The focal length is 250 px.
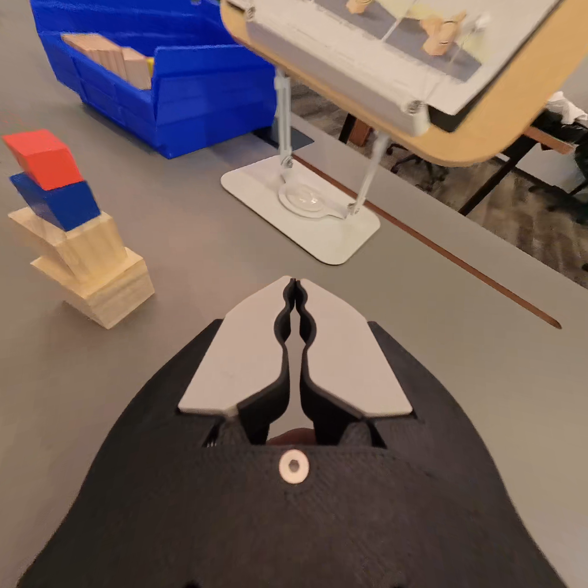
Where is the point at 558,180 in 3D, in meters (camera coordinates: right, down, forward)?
(3.372, -1.449, 3.149)

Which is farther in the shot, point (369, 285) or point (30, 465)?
point (369, 285)

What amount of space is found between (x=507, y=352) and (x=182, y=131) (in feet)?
1.754

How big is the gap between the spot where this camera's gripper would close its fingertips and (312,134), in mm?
533

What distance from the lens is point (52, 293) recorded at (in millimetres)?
218

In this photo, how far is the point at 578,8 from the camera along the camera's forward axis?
18.8 centimetres

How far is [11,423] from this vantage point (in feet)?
0.541

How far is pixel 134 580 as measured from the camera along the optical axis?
0.122ft

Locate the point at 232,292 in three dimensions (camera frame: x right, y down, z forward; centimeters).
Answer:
(-6.6, -0.1, 26.6)

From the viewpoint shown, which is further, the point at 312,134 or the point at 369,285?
the point at 312,134

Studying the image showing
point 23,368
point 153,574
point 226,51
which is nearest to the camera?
point 153,574

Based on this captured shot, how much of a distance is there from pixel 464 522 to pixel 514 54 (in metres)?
0.317

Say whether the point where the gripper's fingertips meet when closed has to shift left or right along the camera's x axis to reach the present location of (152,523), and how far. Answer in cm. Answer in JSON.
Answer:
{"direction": "left", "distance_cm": 2.5}

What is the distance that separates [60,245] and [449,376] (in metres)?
0.362

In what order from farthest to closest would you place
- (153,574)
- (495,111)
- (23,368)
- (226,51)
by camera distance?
(226,51), (495,111), (23,368), (153,574)

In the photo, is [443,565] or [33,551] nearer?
[443,565]

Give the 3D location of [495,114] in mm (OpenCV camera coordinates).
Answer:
(166, -148, 203)

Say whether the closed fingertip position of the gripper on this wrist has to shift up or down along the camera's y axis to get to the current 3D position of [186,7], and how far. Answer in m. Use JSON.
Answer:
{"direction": "up", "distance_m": 0.503}

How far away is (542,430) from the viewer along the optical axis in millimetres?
267

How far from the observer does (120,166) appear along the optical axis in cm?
33.2

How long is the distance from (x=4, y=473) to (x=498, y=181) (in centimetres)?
215.5

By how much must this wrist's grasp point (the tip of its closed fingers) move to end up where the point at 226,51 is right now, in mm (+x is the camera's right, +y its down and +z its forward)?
(-90, -313, 181)

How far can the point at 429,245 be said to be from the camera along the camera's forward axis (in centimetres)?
41.7

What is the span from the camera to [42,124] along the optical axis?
13.35 inches

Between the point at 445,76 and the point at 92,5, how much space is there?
0.487 metres

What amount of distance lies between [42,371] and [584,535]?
0.472 meters

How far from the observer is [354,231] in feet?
1.239
